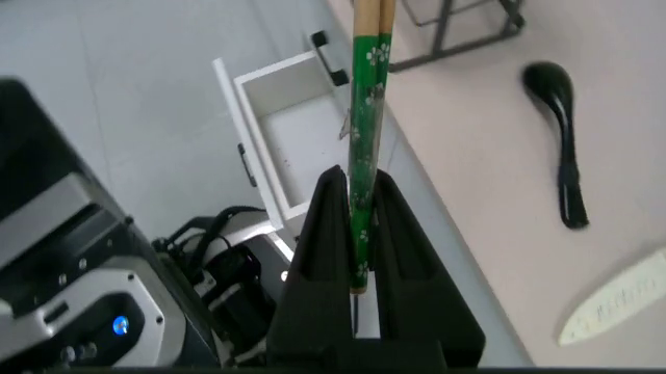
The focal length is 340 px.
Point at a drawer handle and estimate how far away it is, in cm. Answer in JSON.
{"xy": [338, 76], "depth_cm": 51.8}
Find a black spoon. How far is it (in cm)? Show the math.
Position in the image: (546, 81)
Edge pixels: (541, 62), (587, 224)
Span in pixels = sqrt((587 - 541)^2 + (224 - 62)^2) = 168 px
Real span ≈ 15.7 cm
Distance = focal length * real span / span in pixels = 340 * 15.7 / 168 = 31.8 cm
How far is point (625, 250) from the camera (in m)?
0.280
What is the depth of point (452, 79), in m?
0.343
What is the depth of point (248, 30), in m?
1.315
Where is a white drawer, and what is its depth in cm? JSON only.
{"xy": [287, 113], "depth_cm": 81.0}
